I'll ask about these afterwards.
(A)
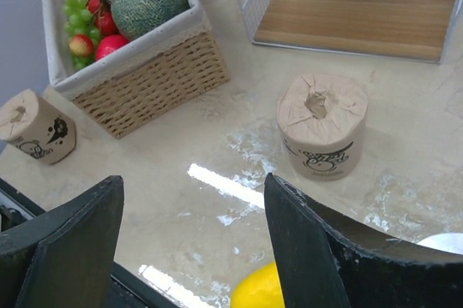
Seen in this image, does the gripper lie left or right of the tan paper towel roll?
left
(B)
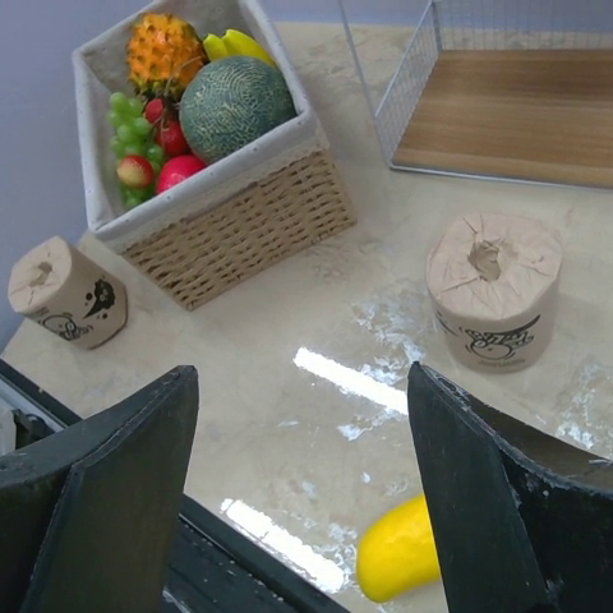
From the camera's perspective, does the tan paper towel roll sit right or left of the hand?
right
